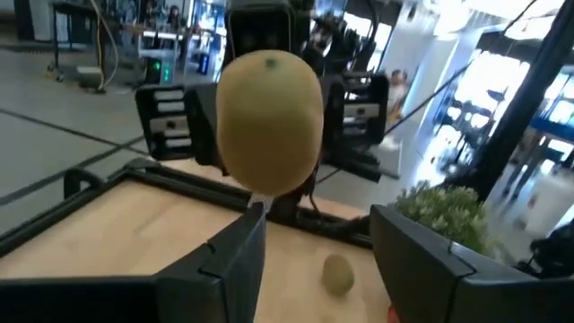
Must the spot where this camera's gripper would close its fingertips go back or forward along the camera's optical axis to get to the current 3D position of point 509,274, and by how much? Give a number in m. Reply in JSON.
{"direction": "back", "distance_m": 0.050}

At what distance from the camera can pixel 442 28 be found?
469.4 centimetres

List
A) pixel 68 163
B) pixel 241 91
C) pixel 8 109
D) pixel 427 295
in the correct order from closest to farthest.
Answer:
1. pixel 427 295
2. pixel 241 91
3. pixel 68 163
4. pixel 8 109

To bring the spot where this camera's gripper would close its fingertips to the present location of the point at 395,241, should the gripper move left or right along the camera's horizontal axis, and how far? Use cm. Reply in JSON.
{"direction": "right", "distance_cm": 2.1}

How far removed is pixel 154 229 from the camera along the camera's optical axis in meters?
0.527

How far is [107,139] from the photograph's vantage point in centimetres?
269.9

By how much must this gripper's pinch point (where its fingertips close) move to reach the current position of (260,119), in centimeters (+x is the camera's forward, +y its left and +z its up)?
(0.4, 2.1, 3.6)

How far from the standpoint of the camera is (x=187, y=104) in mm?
201

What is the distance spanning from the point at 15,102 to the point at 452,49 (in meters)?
5.874

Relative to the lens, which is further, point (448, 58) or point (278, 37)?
point (448, 58)

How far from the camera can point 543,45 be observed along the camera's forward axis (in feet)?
1.608

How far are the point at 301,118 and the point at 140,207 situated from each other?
0.556 meters

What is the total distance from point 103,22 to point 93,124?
2.099 metres

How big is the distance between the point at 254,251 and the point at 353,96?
17.0 centimetres

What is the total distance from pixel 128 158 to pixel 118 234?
229.1 cm

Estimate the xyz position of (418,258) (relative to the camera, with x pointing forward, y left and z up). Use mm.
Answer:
(72, -32, -23)

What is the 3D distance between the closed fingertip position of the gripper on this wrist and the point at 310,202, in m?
0.615

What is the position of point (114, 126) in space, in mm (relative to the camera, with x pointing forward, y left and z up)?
(3012, 1829, 401)

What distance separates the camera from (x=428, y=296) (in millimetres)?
68

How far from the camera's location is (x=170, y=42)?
16.578 ft

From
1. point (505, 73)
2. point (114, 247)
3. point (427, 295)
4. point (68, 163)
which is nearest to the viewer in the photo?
point (427, 295)

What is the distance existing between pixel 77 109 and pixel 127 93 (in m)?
1.096

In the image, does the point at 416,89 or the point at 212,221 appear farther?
the point at 416,89

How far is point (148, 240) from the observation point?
0.499 meters

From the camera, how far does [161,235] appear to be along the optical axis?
1.698 ft

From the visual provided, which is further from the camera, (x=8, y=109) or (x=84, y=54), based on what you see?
(x=84, y=54)

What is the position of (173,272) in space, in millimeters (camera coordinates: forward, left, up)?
(60, 24, -22)
